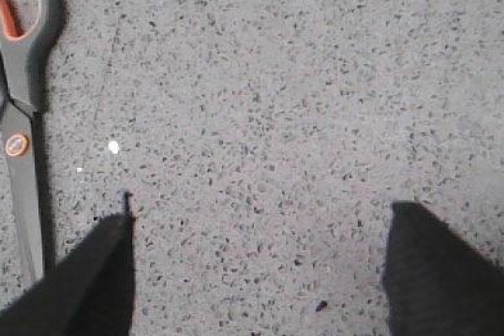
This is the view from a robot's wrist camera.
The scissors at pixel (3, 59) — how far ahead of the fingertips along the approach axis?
Close to 193 millimeters.
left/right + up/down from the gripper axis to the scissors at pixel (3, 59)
You'd move 123 millimeters left and 25 millimeters down.
